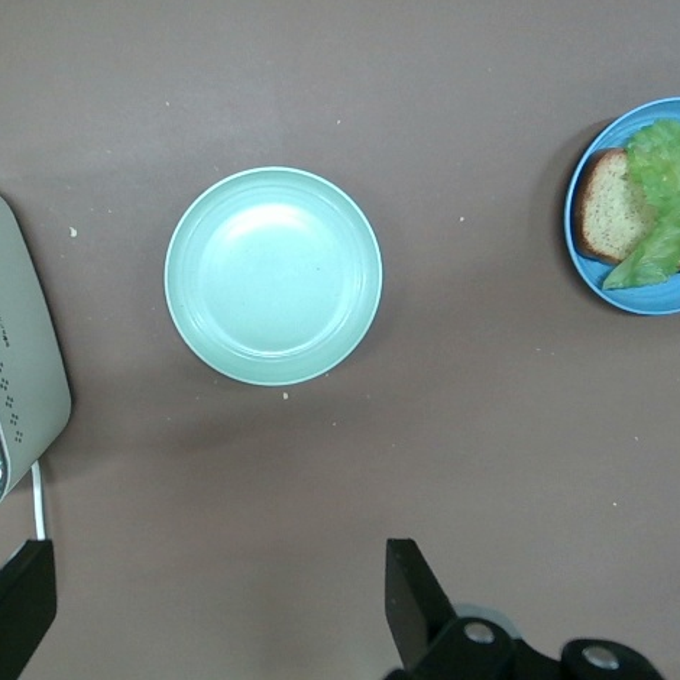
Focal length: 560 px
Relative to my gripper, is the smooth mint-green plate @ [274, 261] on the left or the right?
Right

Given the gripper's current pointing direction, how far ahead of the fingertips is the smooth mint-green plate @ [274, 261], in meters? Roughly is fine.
Roughly 0.37 m

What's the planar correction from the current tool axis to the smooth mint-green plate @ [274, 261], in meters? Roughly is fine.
Right 0.03 m, up 0.10 m

